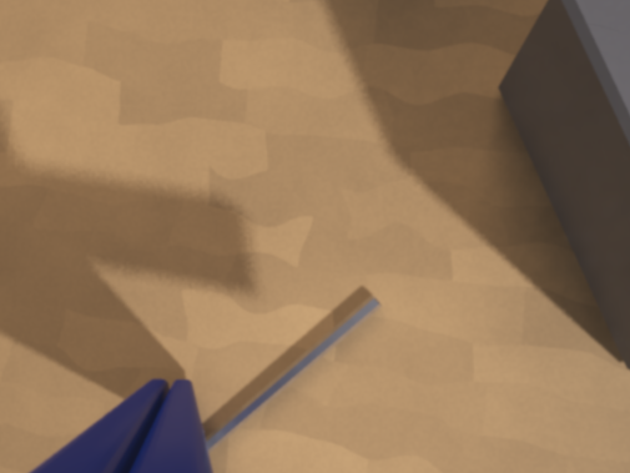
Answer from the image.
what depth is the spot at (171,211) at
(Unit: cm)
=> approx. 12.4 centimeters
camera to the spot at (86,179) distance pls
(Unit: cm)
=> approx. 12.7 centimeters
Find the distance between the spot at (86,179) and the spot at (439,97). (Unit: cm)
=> approx. 8.0 centimeters
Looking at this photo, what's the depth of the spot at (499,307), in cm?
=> approx. 11.2 centimeters
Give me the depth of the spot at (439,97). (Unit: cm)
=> approx. 11.5 centimeters
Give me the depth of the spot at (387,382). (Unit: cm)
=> approx. 11.5 centimeters
